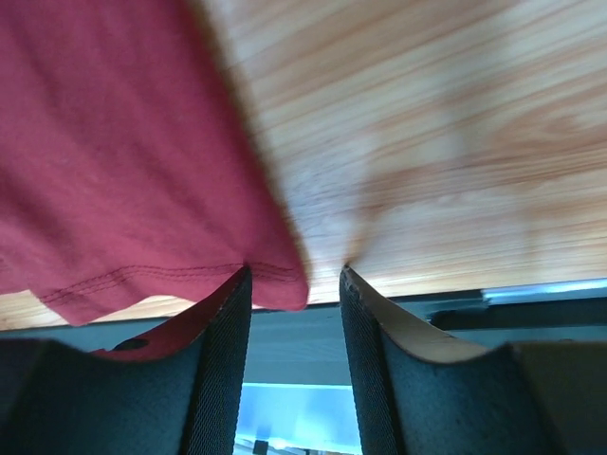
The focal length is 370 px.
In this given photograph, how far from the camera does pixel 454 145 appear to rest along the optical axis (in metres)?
0.089

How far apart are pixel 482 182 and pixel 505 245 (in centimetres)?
3.2

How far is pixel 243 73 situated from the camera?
0.083 meters

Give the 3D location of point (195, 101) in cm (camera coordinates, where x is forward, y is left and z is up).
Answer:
(9.2, 2.6, 3.1)

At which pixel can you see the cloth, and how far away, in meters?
(124, 171), 0.119 meters

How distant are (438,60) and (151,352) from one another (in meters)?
0.079

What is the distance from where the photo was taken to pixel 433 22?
0.068 metres

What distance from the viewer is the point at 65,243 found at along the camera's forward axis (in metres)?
0.166

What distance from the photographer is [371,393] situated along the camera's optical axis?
8.3 centimetres

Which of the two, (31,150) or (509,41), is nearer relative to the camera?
(509,41)

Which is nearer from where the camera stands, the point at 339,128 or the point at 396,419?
the point at 396,419

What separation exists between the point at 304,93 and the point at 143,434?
7.3cm

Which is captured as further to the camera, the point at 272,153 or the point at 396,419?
the point at 272,153

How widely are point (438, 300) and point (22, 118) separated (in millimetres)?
160

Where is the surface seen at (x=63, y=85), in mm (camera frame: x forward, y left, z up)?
(96, 63, 37)

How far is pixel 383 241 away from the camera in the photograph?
0.126 m

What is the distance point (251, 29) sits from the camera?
0.074m

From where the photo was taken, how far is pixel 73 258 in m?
0.176
